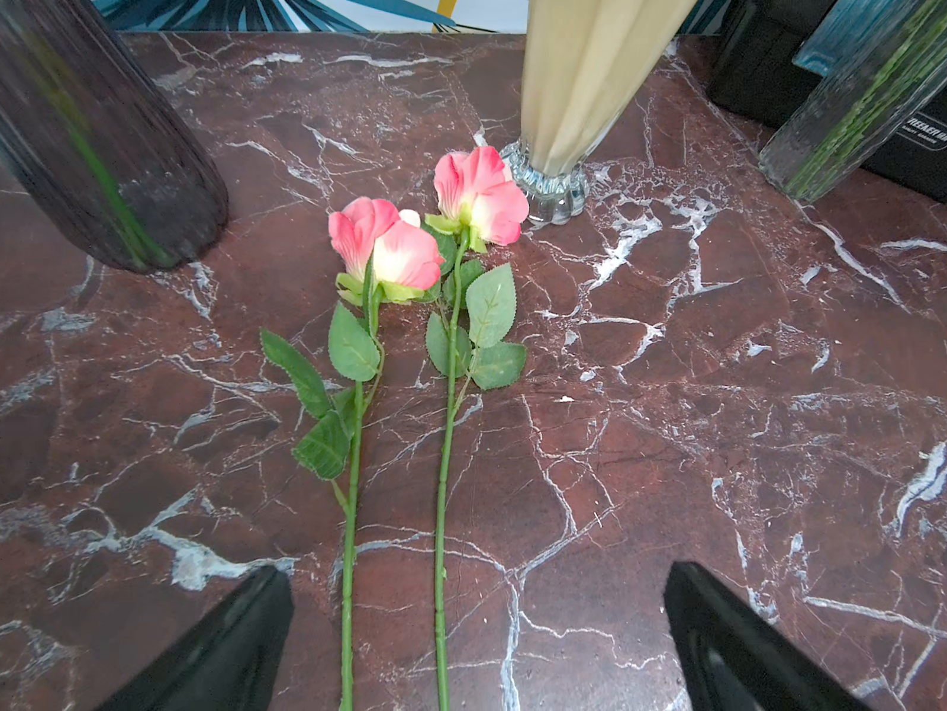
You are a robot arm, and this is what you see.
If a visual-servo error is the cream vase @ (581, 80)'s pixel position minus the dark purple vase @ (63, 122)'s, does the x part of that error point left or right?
Right.
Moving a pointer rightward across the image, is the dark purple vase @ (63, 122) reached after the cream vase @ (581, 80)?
No.
